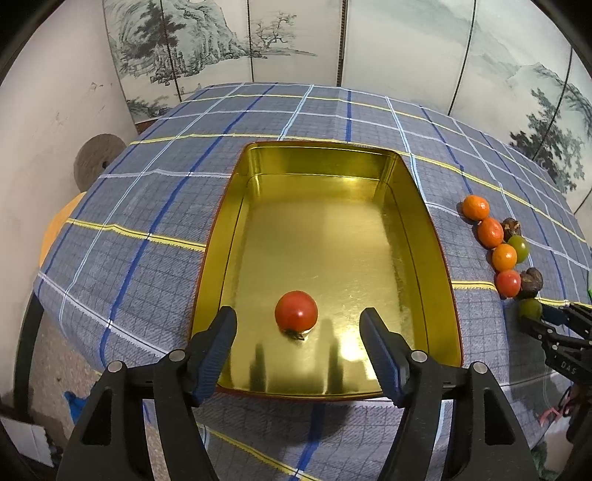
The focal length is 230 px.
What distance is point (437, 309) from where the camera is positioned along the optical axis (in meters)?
0.148

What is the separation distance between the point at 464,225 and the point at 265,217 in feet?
0.805

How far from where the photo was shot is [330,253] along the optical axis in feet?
0.683

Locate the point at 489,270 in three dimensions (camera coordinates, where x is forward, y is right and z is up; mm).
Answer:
(190, 222, -23)

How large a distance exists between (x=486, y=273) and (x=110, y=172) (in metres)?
0.602

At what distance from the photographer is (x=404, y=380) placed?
0.064 m

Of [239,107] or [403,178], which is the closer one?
[403,178]

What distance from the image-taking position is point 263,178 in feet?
0.859

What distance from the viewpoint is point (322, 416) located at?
131 mm

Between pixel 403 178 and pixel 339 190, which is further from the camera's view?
pixel 339 190

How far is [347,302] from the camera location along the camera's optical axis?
0.596 ft

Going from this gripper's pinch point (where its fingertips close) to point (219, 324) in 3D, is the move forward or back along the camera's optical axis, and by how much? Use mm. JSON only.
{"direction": "back", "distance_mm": 38}

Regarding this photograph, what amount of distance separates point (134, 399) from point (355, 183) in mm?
279

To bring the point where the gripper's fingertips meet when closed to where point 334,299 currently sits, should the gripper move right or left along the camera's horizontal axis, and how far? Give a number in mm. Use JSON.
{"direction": "right", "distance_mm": 32}

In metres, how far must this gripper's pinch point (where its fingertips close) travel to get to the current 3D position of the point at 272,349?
0.053

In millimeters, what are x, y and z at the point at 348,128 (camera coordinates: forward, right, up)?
(347, 91, 209)

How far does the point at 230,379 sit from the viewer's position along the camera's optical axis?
0.478ft

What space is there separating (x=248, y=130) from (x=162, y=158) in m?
0.153

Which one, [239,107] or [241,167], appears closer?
[241,167]

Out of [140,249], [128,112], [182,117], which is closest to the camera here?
[140,249]

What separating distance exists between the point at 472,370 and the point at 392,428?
10.9 cm

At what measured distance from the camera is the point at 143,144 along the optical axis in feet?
1.139

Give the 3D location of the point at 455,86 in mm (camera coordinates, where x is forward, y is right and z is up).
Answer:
(564, 645, 664)

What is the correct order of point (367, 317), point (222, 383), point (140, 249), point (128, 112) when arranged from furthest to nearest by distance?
point (128, 112) → point (140, 249) → point (222, 383) → point (367, 317)

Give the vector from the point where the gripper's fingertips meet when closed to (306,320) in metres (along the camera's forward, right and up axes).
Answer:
(0.019, 0.008, -0.014)

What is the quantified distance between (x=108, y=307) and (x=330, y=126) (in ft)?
1.360

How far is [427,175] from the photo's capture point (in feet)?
0.922
